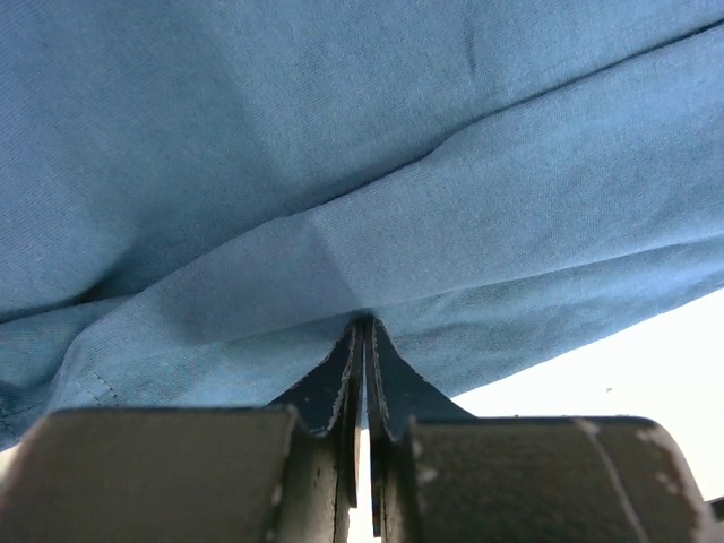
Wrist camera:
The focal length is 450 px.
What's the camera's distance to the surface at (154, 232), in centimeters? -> 12.0
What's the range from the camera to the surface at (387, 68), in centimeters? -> 10.6
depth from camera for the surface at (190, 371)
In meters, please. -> 0.141
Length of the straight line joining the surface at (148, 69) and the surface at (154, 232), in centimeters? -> 4.2
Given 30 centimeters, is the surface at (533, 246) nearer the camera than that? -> Yes
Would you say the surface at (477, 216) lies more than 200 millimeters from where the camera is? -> No
